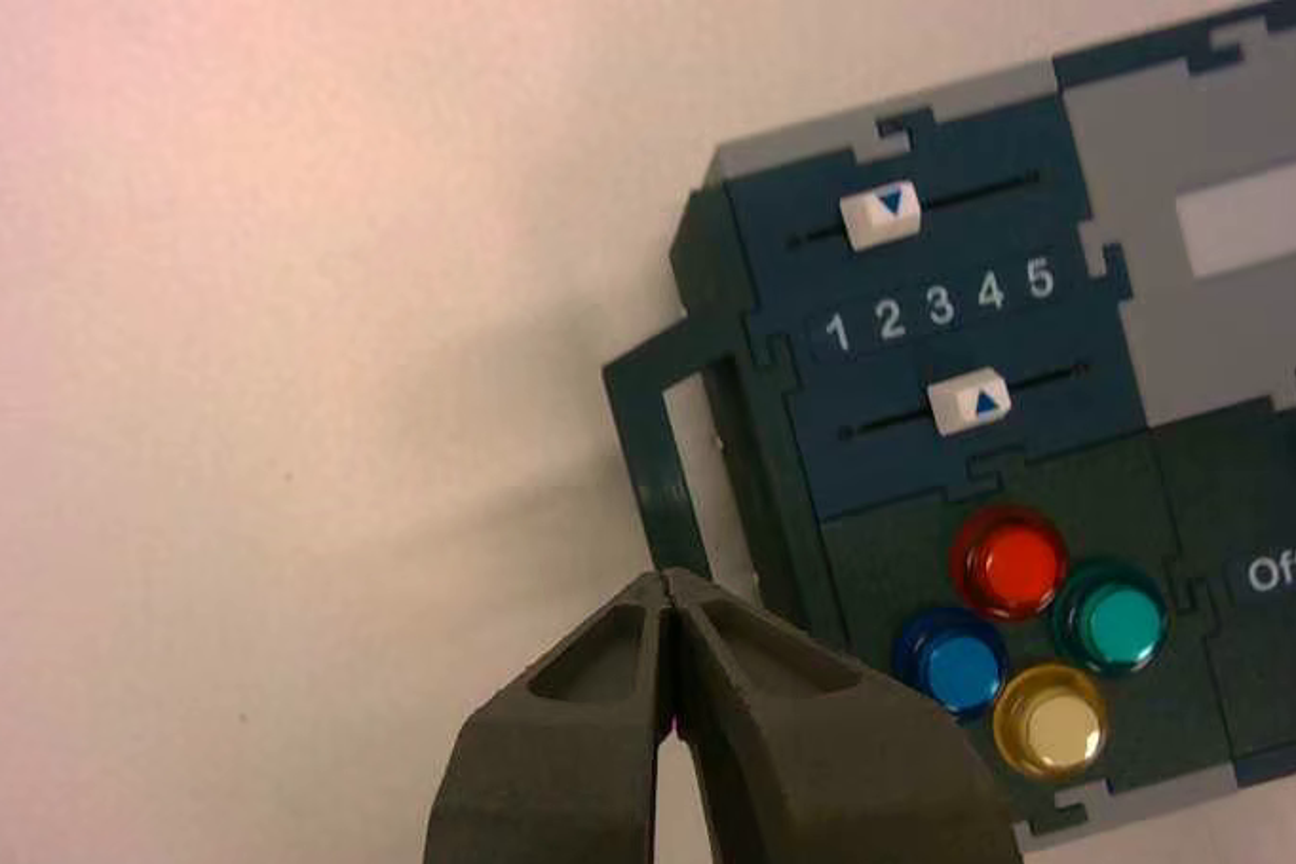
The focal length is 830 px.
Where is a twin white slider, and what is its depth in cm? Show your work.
Location: (888, 209)
Edge pixels: (846, 226), (919, 203)
Size in pixels = √((919 - 846)² + (226 - 203)²) = 77 px
True size ≈ 1.9 cm
Depth = focal length · true size / size in pixels = 830 · 1.9 / 77 = 20.5 cm
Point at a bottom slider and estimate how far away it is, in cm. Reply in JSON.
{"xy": [973, 405], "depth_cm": 21.9}
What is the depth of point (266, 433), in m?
0.32
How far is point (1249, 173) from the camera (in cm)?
23.4
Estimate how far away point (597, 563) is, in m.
0.32
